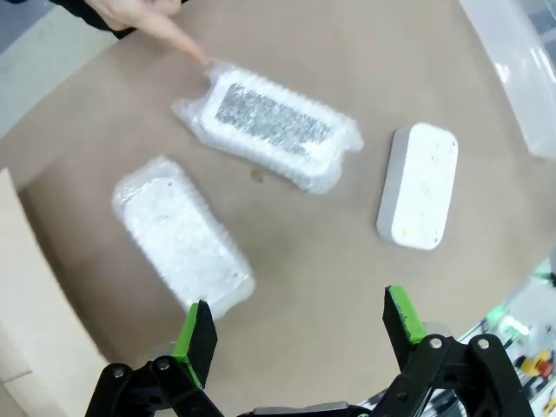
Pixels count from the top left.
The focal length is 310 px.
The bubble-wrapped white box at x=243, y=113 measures 7.9 centimetres across.
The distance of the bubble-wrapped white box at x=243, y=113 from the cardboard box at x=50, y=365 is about 33.5 centimetres.
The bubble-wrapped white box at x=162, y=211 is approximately 7.9 centimetres in width.
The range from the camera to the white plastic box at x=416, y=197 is 32.0 centimetres.
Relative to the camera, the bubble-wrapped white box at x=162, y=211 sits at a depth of 29.6 centimetres.
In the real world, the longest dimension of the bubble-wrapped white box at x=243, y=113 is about 15.1 centimetres.
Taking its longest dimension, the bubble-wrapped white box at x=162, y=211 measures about 17.1 centimetres.
